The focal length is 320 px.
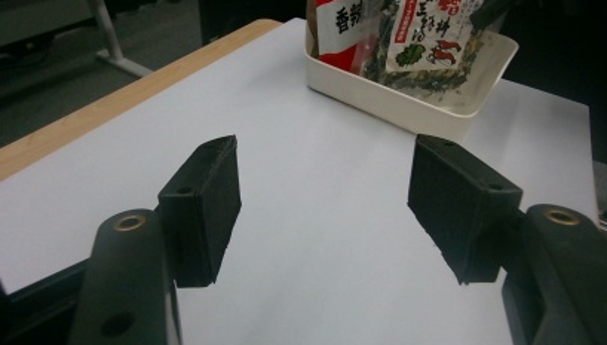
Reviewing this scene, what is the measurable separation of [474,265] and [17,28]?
1.869m

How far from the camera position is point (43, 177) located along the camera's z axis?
303 mm

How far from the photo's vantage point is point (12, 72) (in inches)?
62.23

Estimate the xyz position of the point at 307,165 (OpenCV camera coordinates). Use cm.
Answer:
(0.5, -0.7, 34.1)

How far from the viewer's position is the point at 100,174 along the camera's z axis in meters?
0.311

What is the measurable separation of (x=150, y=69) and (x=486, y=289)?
72.84 inches

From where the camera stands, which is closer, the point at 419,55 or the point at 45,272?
the point at 45,272

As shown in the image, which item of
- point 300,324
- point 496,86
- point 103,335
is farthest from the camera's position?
point 496,86

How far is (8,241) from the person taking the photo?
0.837 ft

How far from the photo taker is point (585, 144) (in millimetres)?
407

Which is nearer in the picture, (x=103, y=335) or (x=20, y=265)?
(x=103, y=335)

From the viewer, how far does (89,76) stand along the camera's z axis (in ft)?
5.277

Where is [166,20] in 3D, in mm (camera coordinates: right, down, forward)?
(-917, -1022, 2164)

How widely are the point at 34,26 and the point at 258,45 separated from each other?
4.717 ft

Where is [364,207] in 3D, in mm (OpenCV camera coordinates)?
(58, 33, 308)

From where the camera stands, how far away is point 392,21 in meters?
0.364

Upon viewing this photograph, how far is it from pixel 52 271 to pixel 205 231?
233mm

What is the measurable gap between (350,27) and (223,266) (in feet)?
1.013

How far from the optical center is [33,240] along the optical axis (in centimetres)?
25.6

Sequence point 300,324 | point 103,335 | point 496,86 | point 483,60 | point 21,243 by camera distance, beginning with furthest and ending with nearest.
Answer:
point 496,86
point 483,60
point 21,243
point 300,324
point 103,335

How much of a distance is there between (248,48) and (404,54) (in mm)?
257

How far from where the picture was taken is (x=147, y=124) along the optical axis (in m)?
0.369
